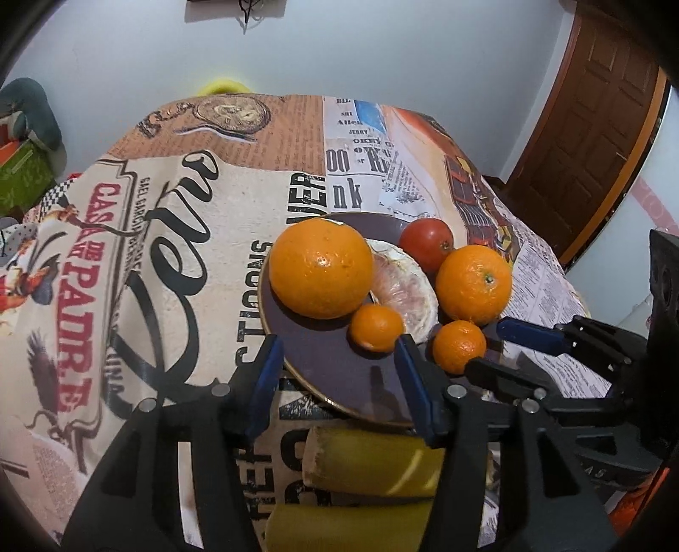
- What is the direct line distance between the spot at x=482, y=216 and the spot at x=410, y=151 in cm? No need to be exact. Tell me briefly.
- Looks like 15 cm.
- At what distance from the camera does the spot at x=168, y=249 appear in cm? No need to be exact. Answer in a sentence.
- Its depth is about 18 cm.
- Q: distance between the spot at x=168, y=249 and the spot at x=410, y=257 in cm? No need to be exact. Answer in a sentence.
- My estimate is 20 cm.
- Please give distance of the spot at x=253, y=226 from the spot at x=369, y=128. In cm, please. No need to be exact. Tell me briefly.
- 29 cm
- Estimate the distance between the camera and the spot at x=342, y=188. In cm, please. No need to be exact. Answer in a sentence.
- The spot at x=342, y=188 sits about 30 cm away.
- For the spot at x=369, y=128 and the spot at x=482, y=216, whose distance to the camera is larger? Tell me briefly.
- the spot at x=369, y=128
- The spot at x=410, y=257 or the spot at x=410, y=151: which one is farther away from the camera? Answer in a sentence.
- The spot at x=410, y=151 sits farther back.
